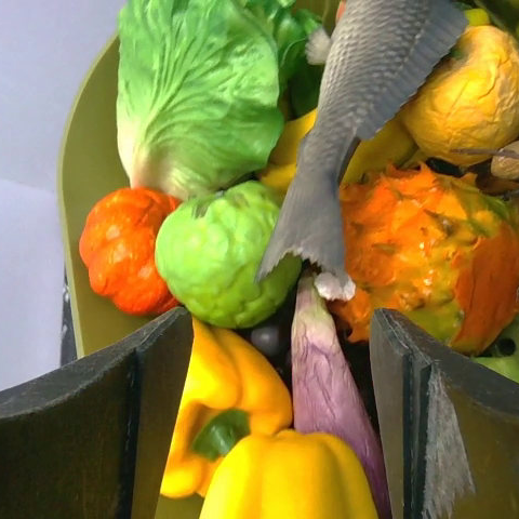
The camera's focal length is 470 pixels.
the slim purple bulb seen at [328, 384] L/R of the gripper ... Right
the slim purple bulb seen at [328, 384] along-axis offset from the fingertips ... 1.0 cm
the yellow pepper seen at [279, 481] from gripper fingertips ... 5.7 cm
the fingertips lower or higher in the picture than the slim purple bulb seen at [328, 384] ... Higher
